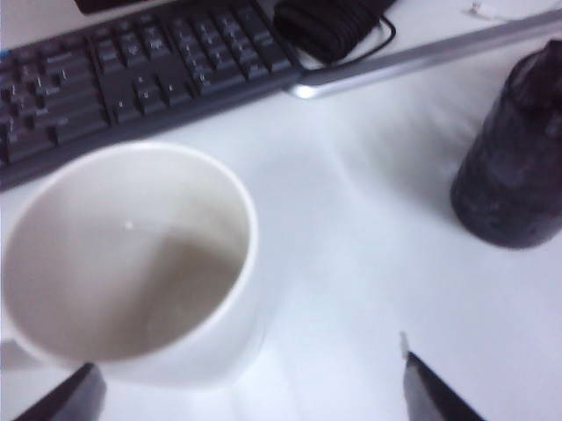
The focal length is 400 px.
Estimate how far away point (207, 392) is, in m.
0.220
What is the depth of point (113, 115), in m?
0.293
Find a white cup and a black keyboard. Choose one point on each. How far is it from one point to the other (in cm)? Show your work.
White cup: at (129, 253), depth ≈ 19.4 cm
Black keyboard: at (137, 74), depth ≈ 31.1 cm
Difference across the image ≈ 13.3 cm
Depth difference = 31.1 - 19.4 = 11.7 cm
Straight-line distance = √(difference across the image² + depth difference²) = √(13.3² + 11.7²) = 17.7 cm
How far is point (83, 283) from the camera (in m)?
0.167
